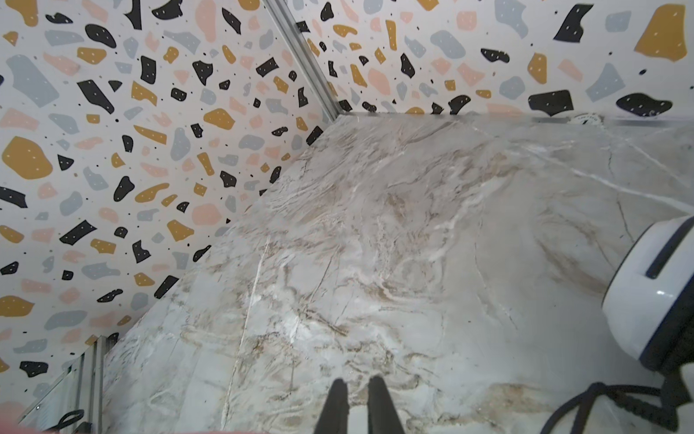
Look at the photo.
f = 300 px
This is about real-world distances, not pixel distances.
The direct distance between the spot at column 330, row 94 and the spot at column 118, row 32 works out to 0.437 metres.
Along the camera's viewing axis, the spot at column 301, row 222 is 0.541 metres out.
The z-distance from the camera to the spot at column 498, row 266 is 0.302 metres.
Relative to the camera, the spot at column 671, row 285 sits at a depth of 0.151 metres.
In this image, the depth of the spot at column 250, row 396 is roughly 0.354 metres.
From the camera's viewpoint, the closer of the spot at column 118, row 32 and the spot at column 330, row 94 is the spot at column 118, row 32.
